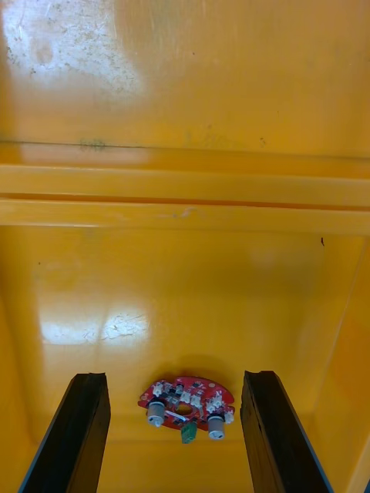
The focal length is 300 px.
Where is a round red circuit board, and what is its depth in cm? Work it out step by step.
Position in the image: (181, 401)
Endpoints: (139, 401), (229, 404)
Apparent size = sqrt((229 - 139)**2 + (404 - 401)**2) = 90 px
Real size ~ 8.8 cm
Distance from the camera = focal length * real size / apparent size = 300 * 8.8 / 90 = 29.3 cm
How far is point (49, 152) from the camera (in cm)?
20.6
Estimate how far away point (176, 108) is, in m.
0.204
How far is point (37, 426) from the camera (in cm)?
31.2
